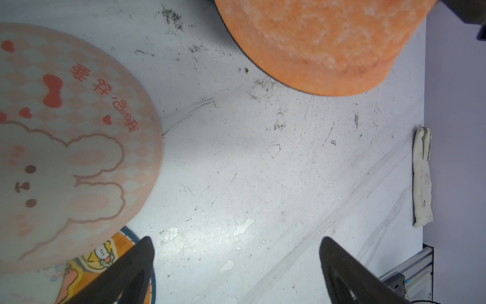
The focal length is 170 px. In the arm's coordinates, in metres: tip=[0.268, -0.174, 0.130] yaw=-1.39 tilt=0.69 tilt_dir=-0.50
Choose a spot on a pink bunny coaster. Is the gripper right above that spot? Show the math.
Pink bunny coaster: pixel (65, 158)
Spot straight below the gripper: (195, 201)
Gap right in the picture ≈ -0.110 m
Gap up in the picture ≈ 0.047 m
Picture right, in the arm's axes = (cos(yaw), sin(yaw)) = (cos(-1.39), sin(-1.39)) = (0.180, -0.984)
Picture up, in the arm's axes = (-sin(yaw), cos(yaw)) = (0.984, 0.180)
Move = gap right × picture right + gap up × picture up = -0.110 × (0.180, -0.984) + 0.047 × (0.984, 0.180) = (0.026, 0.117) m
Goal = tip + move = (0.268, -0.174) + (0.026, 0.117) = (0.294, -0.057) m
Distance to move = √(0.026² + 0.117²) = 0.120 m
Lined up (within 0.02 m)? 0.120 ≥ 0.02, so no
